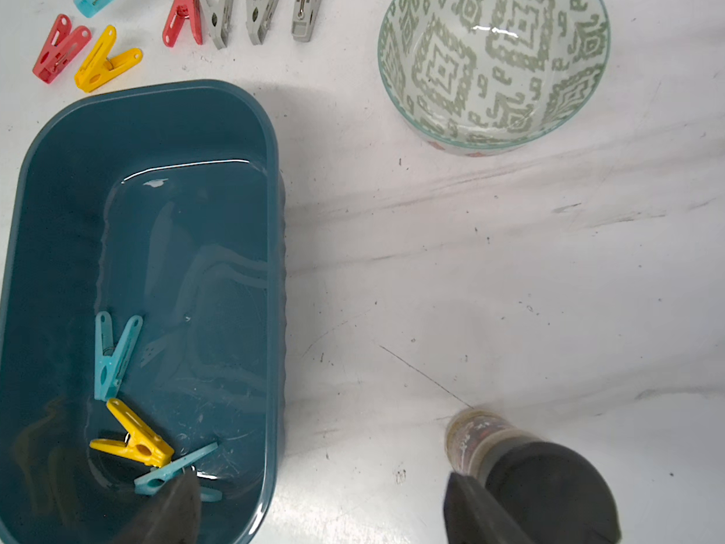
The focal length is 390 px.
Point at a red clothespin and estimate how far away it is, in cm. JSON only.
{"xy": [66, 42], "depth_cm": 33.1}
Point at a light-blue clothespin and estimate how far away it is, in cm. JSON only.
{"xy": [113, 355], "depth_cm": 26.7}
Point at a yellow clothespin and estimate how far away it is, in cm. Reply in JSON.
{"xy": [144, 447], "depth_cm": 25.5}
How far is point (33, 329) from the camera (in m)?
0.242
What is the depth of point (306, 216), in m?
0.274
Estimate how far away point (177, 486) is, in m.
0.084
